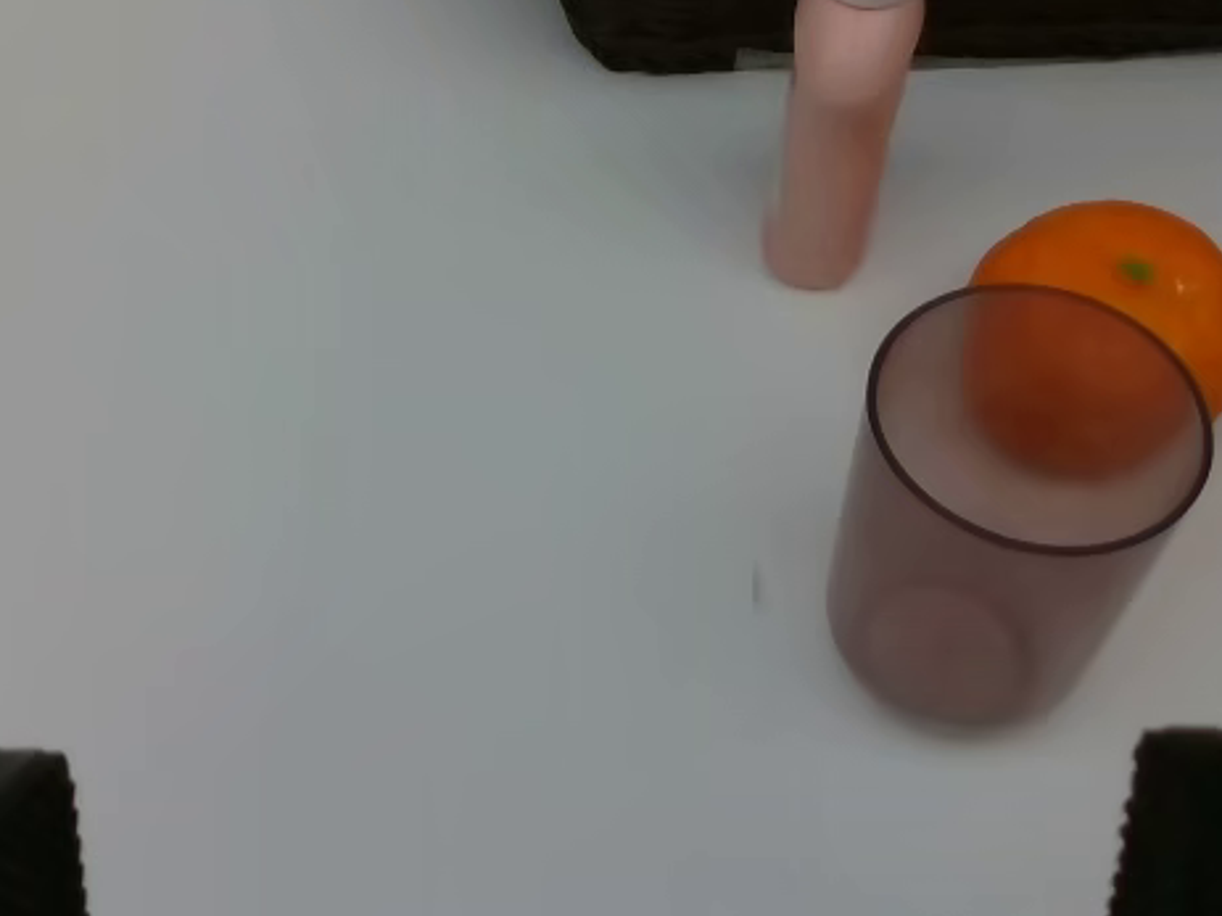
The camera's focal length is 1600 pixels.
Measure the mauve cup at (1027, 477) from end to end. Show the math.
Actual size: about 10.5 cm
Endpoints: (978, 725), (1064, 295)
Apparent size = sqrt((1064 - 978)^2 + (725 - 295)^2) = 439 px
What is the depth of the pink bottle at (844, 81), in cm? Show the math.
Actual size: about 2.9 cm
Endpoints: (795, 69), (900, 95)
Apparent size = sqrt((900 - 795)^2 + (95 - 69)^2) = 108 px
Depth = focal length * actual size / apparent size = 1600 * 2.9 / 108 = 43.0 cm
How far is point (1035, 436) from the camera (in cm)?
37.5
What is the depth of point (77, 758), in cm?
39.8
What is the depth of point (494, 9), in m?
0.558
